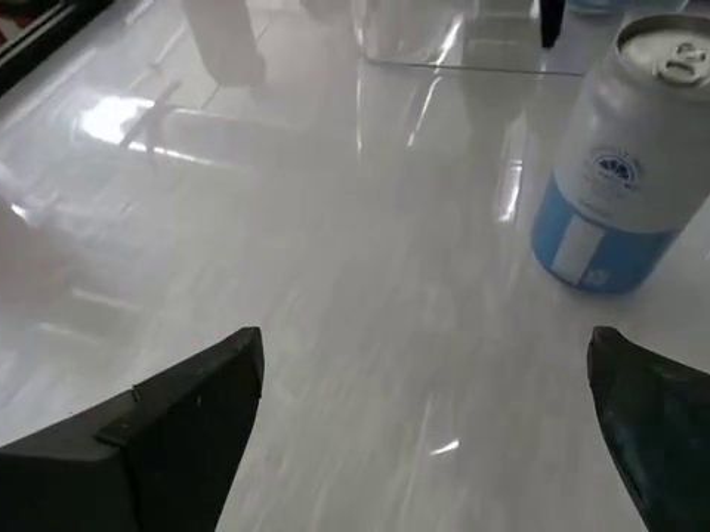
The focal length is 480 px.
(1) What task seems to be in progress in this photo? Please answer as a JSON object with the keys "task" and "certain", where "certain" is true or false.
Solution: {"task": "possibly approaching a drink can in order to pick it up", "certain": false}
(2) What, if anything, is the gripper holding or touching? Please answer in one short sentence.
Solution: The gripper does not appear to be holding or touching any object.
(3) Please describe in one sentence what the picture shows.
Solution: The picture shows two dark gripper fingers open above a glossy, pale surface, with a silver-and-blue drink can at the right and part of a clear, transparent object near the top.
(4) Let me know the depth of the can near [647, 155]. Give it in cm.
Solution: 17.3 cm
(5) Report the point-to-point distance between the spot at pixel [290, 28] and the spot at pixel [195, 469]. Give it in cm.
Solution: 43.9 cm
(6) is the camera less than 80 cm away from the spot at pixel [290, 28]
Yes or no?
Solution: yes
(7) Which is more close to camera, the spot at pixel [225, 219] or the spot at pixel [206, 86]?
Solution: the spot at pixel [225, 219]
